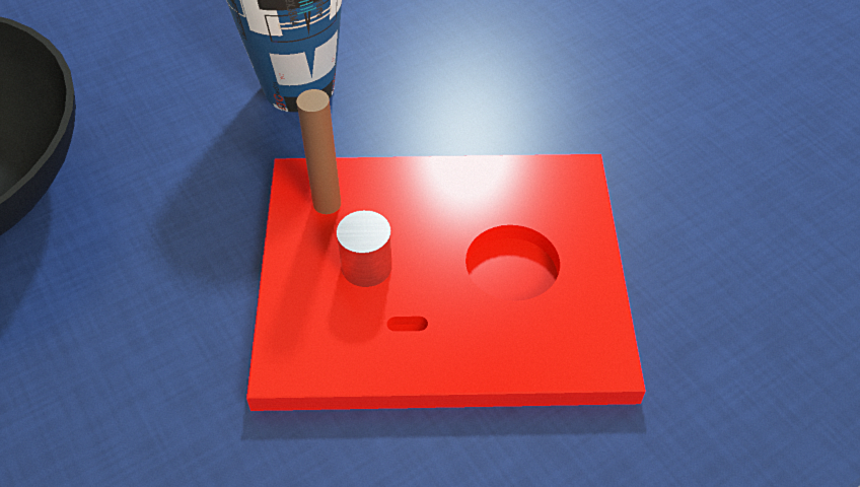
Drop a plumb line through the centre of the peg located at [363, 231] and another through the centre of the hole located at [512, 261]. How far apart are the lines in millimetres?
58 millimetres
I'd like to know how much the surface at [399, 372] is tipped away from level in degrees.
0 deg
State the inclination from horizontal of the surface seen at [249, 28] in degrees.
82 deg
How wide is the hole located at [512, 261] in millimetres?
38 millimetres
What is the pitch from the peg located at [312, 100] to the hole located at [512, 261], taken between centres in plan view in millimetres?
82 millimetres
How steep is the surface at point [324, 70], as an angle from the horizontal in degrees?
81 deg
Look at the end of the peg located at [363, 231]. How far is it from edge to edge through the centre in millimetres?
20 millimetres
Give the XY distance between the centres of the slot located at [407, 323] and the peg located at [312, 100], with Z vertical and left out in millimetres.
69 millimetres
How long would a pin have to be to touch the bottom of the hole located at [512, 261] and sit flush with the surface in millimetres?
9 millimetres
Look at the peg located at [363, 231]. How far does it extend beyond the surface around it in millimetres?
22 millimetres
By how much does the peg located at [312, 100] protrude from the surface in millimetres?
58 millimetres
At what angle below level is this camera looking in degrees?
52 deg
